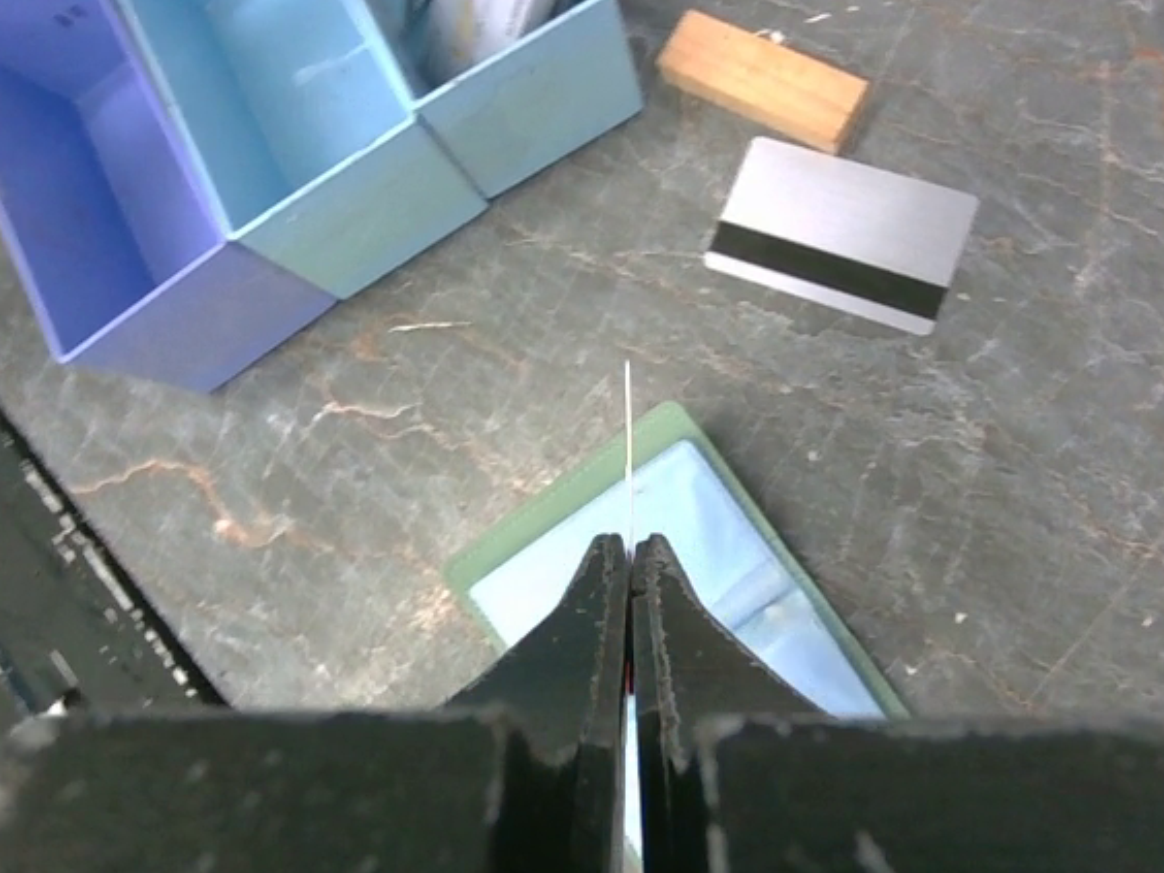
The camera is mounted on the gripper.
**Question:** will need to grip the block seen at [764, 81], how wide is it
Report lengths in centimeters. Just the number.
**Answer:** 2.8

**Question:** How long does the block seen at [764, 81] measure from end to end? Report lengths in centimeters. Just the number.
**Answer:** 7.7

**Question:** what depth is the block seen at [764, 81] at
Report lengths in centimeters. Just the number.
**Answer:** 32.0

